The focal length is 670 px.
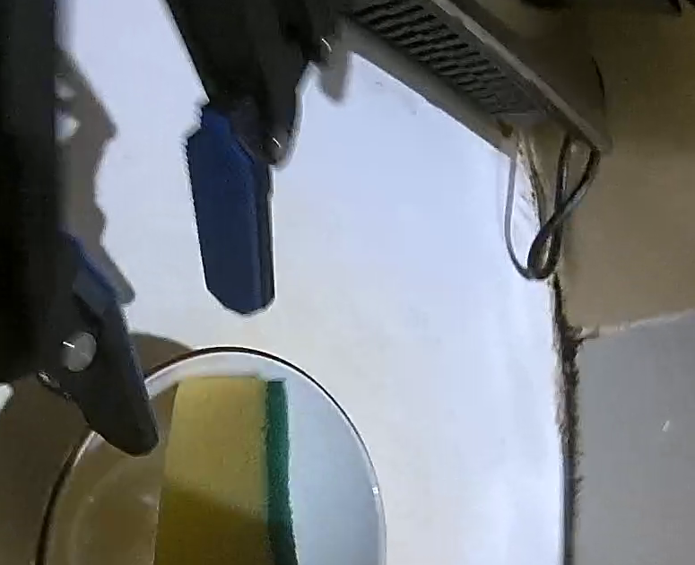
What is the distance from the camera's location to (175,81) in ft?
0.921

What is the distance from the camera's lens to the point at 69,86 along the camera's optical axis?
0.783 ft

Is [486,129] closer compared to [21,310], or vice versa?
[21,310]

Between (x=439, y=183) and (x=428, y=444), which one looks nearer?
(x=428, y=444)

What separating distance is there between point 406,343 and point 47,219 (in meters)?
0.264

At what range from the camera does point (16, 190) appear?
0.314 feet

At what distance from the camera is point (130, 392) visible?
5.62 inches

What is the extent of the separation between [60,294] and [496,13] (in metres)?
0.324

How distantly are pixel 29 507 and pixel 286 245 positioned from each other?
164mm

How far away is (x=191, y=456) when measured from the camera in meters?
0.141

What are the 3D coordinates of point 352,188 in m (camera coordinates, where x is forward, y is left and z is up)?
(0.353, -0.004, 0.050)

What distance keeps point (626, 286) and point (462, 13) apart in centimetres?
21.7

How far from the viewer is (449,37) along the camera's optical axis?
370 millimetres

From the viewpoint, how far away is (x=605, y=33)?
18.57 inches

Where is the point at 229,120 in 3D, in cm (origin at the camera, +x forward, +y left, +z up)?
(15.4, 2.6, 3.9)

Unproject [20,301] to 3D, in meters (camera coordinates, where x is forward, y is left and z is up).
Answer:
(0.109, 0.057, -0.002)

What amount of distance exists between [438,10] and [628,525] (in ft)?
1.081

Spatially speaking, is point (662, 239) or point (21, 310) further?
point (662, 239)

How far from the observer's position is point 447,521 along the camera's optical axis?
0.342 metres

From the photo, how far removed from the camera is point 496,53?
1.183 ft

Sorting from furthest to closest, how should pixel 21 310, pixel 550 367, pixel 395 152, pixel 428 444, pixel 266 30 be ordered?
1. pixel 550 367
2. pixel 395 152
3. pixel 428 444
4. pixel 266 30
5. pixel 21 310

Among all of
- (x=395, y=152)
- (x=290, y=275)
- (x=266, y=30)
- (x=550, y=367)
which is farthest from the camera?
(x=550, y=367)

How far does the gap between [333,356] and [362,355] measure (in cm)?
2.1
